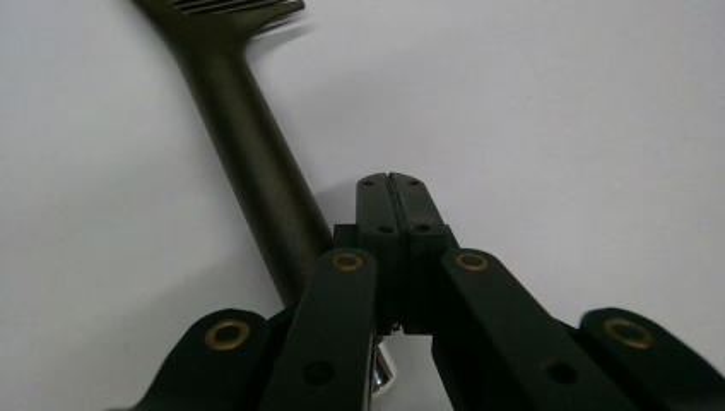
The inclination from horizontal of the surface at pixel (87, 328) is 0 deg.
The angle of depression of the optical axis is 71 deg.
